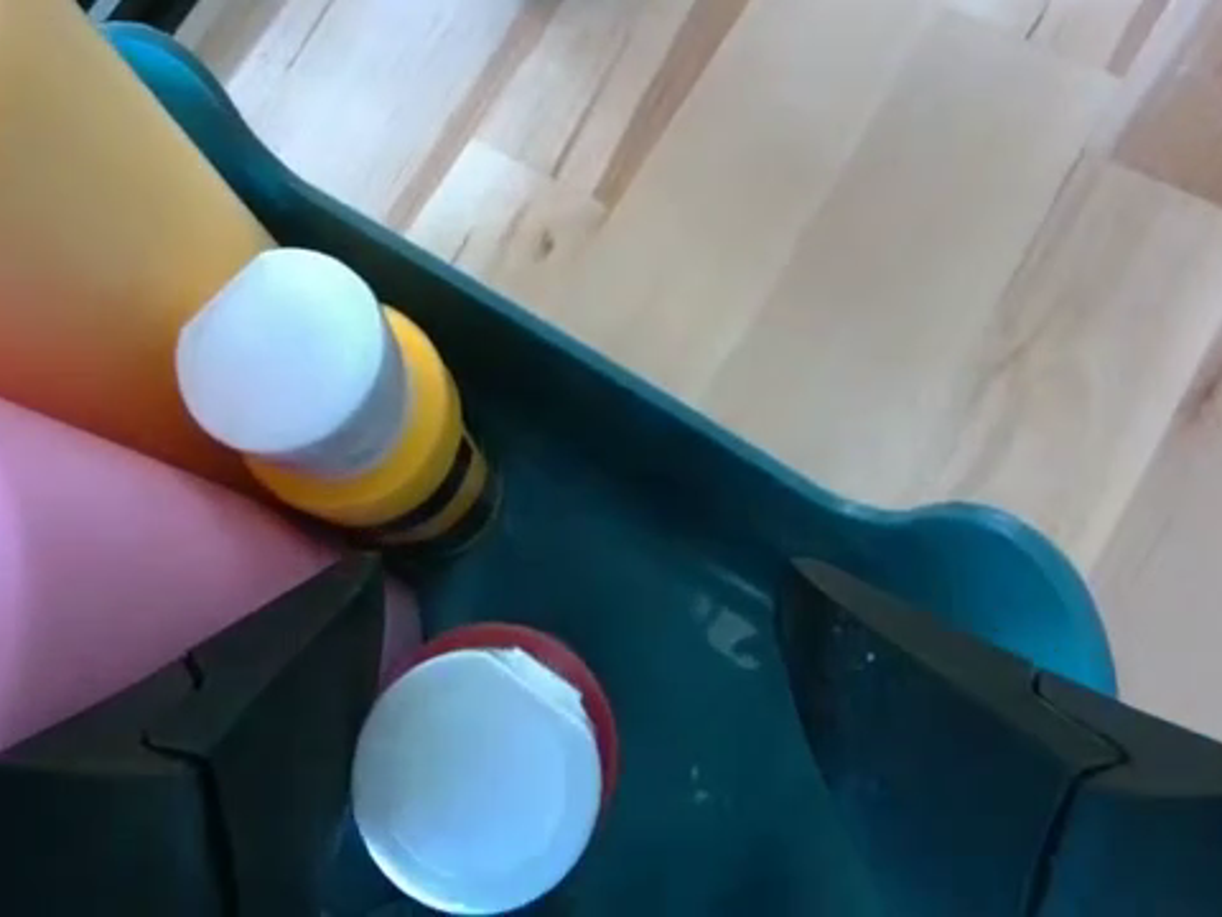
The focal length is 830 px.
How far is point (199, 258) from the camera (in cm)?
11.7
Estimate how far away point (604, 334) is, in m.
0.203
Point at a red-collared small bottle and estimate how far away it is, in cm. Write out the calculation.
Location: (482, 770)
Edges: (369, 712), (597, 826)
Span in pixels = √((597 - 369)² + (826 - 712)²) = 255 px
Actual span ≈ 2.7 cm
Depth = focal length · actual span / span in pixels = 830 · 2.7 / 255 = 8.8 cm
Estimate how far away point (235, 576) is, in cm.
9.7
